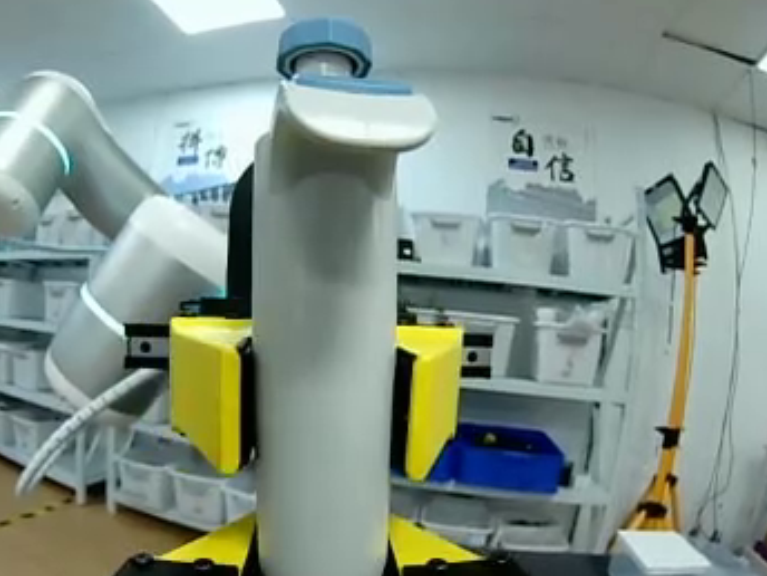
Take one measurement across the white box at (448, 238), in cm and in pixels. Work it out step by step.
Actual span ≈ 25.1 cm
Edges: (415, 238), (476, 238)
Span in pixels = 476 - 415 = 61 px
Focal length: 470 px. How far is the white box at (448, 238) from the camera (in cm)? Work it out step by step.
Distance from the camera = focal length * actual span / span in pixels = 470 * 25.1 / 61 = 193.4 cm
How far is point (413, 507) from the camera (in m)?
1.997
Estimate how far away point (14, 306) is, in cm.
250.8
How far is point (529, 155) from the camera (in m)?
2.167
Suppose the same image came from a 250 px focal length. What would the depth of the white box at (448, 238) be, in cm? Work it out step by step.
Distance from the camera = focal length * actual span / span in pixels = 250 * 25.1 / 61 = 102.9 cm
